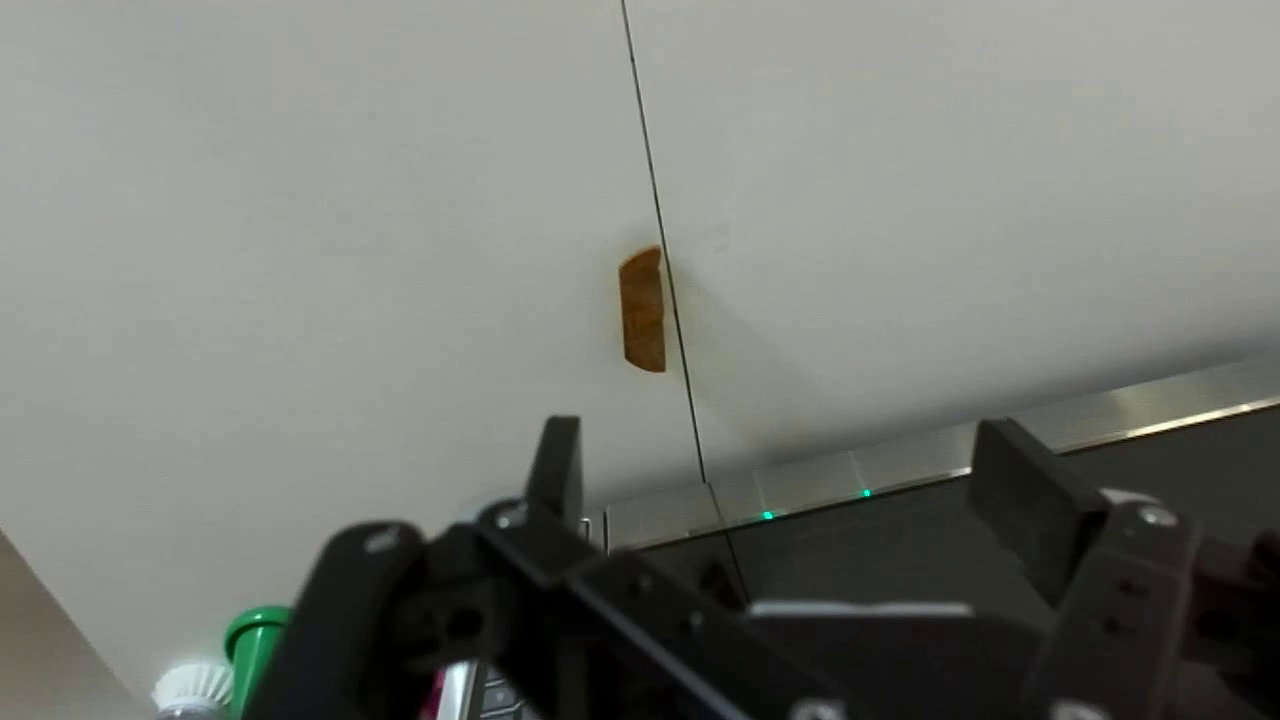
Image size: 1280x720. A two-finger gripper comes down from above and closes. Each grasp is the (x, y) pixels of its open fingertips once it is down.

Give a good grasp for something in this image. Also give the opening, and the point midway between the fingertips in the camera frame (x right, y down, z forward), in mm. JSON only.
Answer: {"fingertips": [[603, 307], [678, 302]], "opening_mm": 43, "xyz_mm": [-1, -33, 418]}

